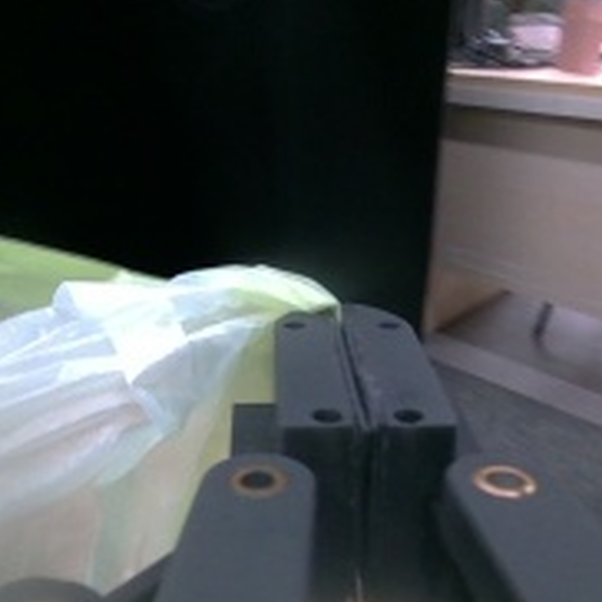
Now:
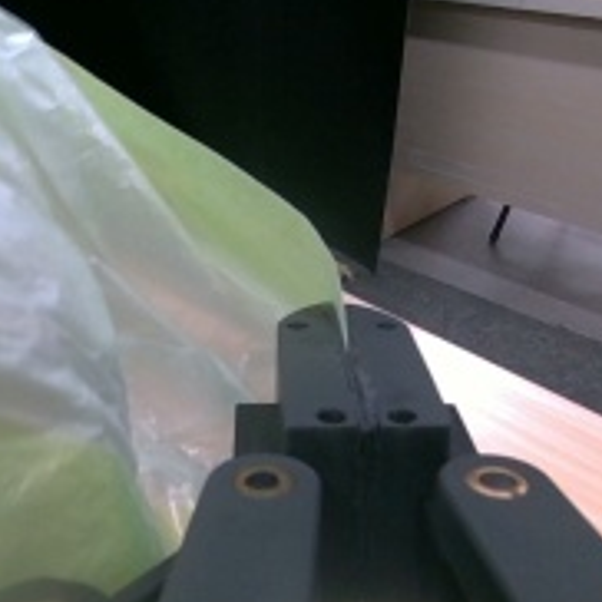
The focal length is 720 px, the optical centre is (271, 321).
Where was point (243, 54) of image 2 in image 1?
[281, 162]
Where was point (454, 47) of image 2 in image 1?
[489, 150]
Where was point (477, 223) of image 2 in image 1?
[519, 317]
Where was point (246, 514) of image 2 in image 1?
on the gripper
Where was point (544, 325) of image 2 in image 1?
[594, 427]
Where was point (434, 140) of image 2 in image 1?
[473, 239]
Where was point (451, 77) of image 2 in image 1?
[486, 178]
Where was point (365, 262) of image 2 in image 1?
hidden
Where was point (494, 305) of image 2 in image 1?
[540, 405]
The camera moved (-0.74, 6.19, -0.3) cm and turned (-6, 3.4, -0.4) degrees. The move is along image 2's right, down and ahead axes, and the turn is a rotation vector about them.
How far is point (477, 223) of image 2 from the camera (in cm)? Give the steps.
Same point in image 1: (519, 317)
Lens distortion: small
With the camera's turn undone = (519, 317) rotated by (6, -3.4, 0.4) degrees = (474, 244)
Parallax in y = 244 - 223 = 21 px
Pixels from centre = 244 - 321 = -77 px
Depth = (focal length * move down - pixels from centre * move ahead) / parallax = (720 * 6.19 - (-77) * (-0.3)) / 21 = (4456.8 - 23.1) / 21 = 4433.7 / 21 = 211.1 cm
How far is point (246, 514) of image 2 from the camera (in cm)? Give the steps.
Same point in image 1: it moves with the camera, so can't triangulate
Depth: about 6.6 cm
